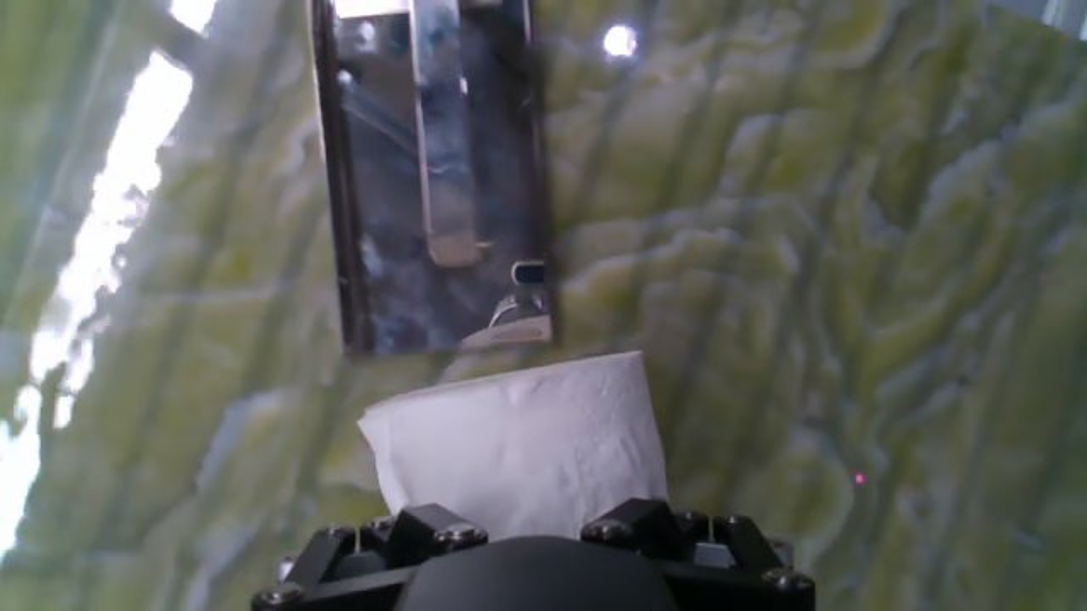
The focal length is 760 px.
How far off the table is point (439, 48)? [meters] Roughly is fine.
0.08 meters.
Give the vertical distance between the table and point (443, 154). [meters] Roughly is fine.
0.08 meters.
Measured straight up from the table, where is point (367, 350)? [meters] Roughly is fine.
0.00 meters.
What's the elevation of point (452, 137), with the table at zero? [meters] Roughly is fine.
0.08 meters.
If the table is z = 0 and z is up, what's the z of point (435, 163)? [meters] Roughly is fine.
0.08 meters.
